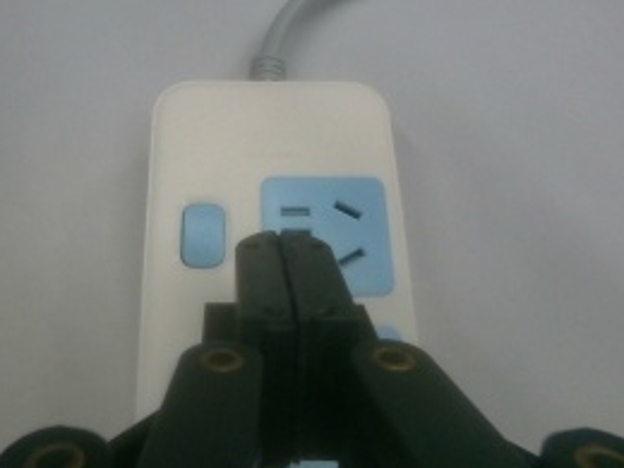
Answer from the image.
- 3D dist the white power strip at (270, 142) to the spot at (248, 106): 0.5 inches
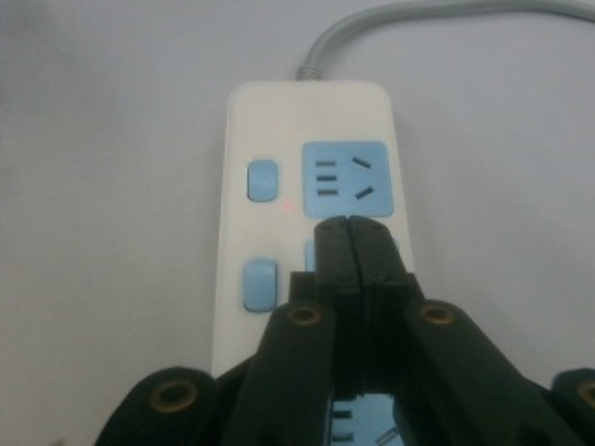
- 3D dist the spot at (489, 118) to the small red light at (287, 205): 5.0 inches
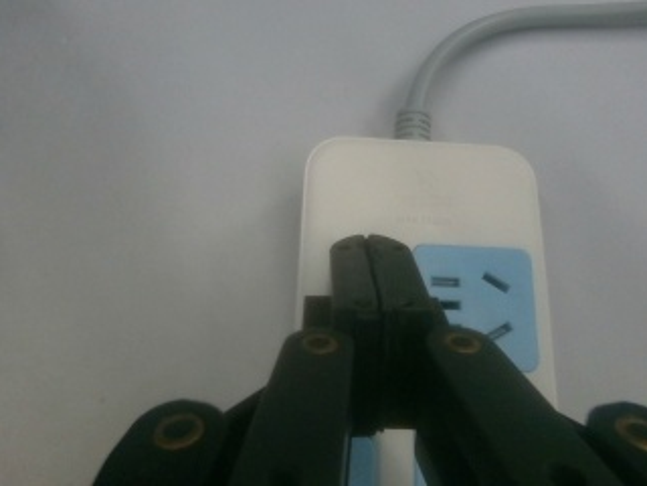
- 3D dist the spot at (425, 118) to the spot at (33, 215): 5.5 inches
